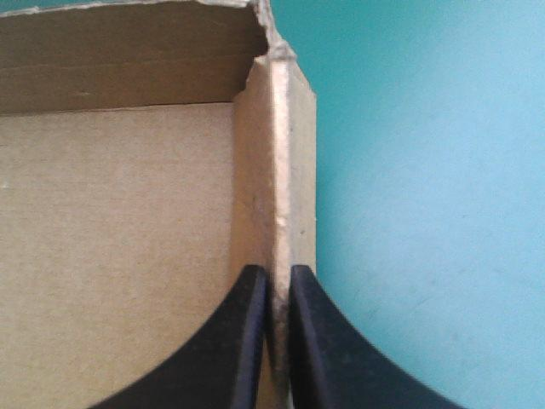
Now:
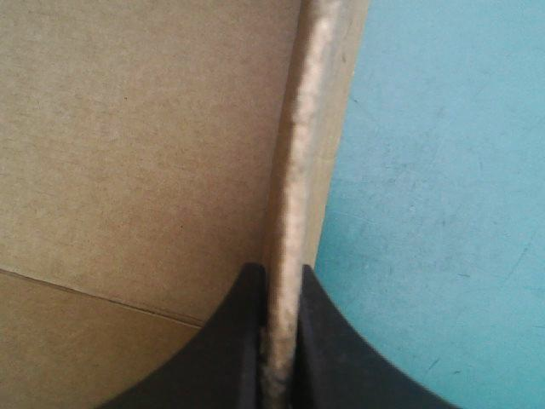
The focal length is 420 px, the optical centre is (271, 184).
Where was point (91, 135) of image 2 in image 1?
out of view
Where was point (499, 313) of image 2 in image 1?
out of view
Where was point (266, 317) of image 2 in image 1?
on the gripper
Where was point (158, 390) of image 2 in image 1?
on the gripper
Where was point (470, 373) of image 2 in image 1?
out of view
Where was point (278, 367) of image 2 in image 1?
moved
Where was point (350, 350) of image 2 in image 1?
on the gripper
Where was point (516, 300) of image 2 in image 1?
out of view
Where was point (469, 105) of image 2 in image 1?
[388, 307]
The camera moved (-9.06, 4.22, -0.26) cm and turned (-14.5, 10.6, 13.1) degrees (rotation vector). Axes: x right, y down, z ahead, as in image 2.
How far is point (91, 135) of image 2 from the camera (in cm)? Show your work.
Match in image 1: out of view, so can't triangulate
Depth by eye ≈ 17.4 cm
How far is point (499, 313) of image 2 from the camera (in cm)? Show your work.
Match in image 1: out of view, so can't triangulate
Depth by eye ≈ 24.4 cm
